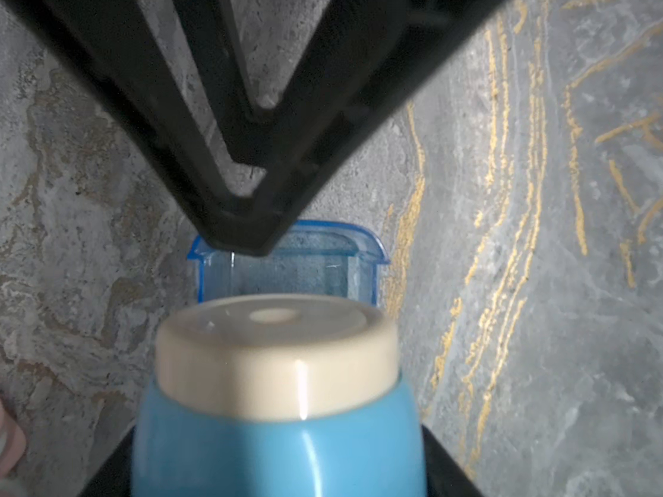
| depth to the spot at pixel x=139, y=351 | 0.142m |
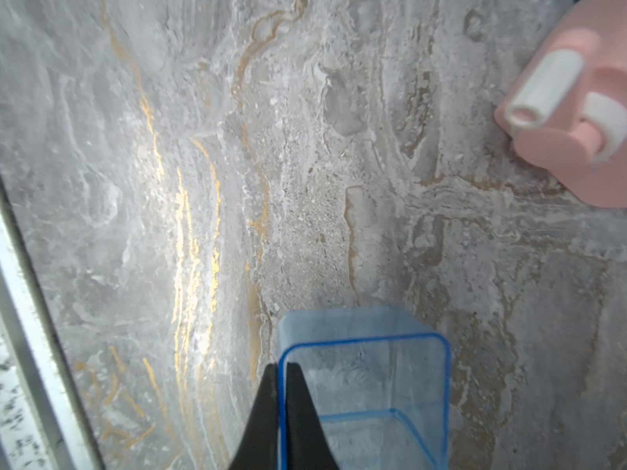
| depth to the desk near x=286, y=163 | 0.131m |
